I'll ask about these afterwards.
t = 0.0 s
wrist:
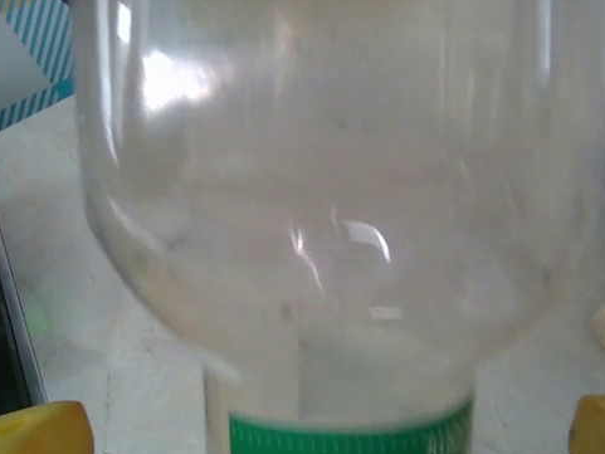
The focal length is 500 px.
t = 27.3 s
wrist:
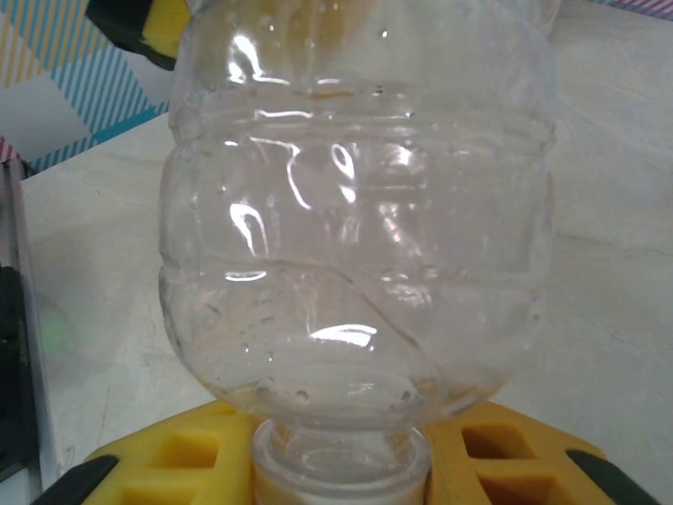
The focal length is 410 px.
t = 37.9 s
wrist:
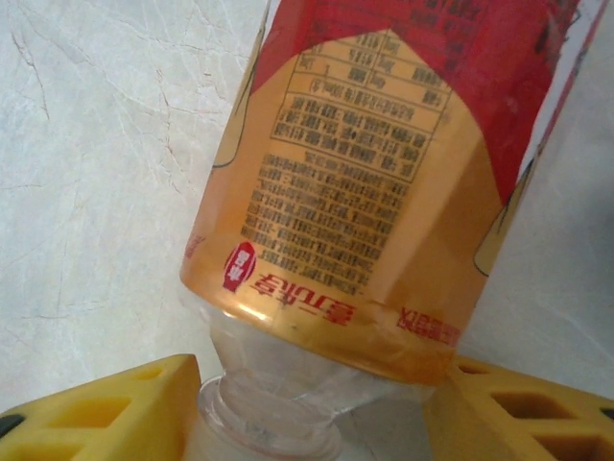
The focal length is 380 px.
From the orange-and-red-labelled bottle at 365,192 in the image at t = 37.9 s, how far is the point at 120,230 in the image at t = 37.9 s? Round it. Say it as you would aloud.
ten centimetres
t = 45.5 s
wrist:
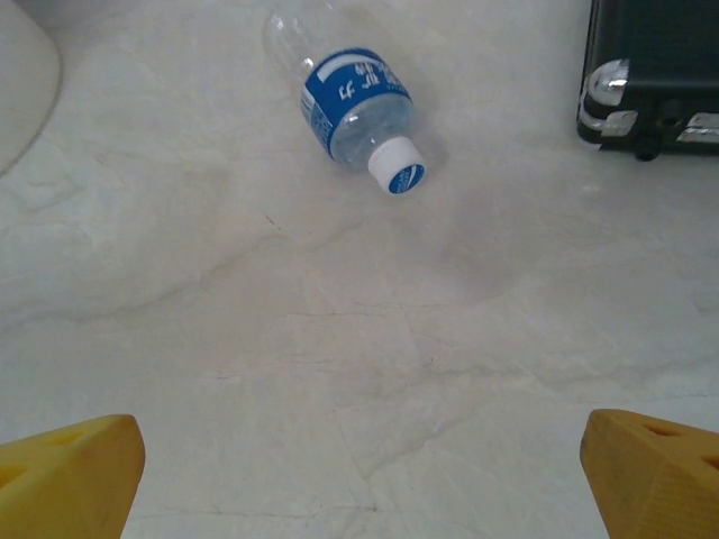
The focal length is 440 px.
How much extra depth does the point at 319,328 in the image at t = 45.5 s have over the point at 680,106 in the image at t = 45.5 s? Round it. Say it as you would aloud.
seven centimetres
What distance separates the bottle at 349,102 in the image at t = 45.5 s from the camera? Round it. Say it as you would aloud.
twenty-six centimetres
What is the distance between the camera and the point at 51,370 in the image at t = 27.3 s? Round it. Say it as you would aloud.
thirty-one centimetres
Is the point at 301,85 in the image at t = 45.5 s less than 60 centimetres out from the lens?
yep
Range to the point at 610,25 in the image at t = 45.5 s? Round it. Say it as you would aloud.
twenty-three centimetres
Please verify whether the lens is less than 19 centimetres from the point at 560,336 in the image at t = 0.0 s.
nope
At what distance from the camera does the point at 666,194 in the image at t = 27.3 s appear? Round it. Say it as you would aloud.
thirty-one centimetres
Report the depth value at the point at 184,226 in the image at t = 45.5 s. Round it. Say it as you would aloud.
thirty-four centimetres
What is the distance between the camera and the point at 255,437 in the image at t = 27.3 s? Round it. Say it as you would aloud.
seven centimetres
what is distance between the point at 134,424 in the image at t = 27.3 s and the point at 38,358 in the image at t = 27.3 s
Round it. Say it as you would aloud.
eleven centimetres
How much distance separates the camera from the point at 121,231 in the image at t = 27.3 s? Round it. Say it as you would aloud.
thirty-nine centimetres
